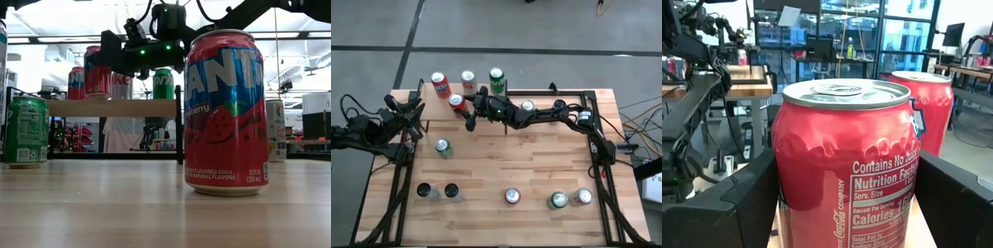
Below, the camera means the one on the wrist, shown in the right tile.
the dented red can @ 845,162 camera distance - 7.2 cm.
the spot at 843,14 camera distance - 463.0 cm.
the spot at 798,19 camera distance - 451.2 cm.
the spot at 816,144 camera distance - 7.3 cm.
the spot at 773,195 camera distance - 9.1 cm.
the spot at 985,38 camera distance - 303.1 cm.
